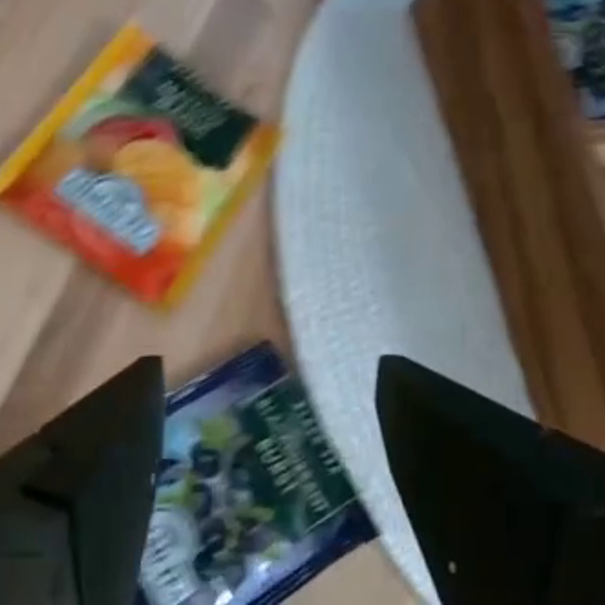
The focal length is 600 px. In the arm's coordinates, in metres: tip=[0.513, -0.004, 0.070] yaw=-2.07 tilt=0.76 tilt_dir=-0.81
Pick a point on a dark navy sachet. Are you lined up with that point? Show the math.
Dark navy sachet: at (242, 485)
Going straight down, the gripper lands at: (192, 423)
Gap right in the image ≈ 0.015 m
Gap up in the image ≈ -0.017 m
Image right, in the arm's axes = (cos(yaw), sin(yaw)) = (cos(-2.07), sin(-2.07)) = (-0.479, -0.878)
Image up, in the arm's axes = (-sin(yaw), cos(yaw)) = (0.878, -0.479)
Move = gap right * image right + gap up * image up = 0.015 * (-0.479, -0.878) + (-0.017) * (0.878, -0.479) = (-0.022, -0.005) m
Goal = tip + move = (0.513, -0.004) + (-0.022, -0.005) = (0.491, -0.009) m
Length of the move = sqrt((-0.022)^2 + (-0.005)^2) = 0.023 m
Lined up (within 0.02 m)? 0.023 >= 0.02, so no
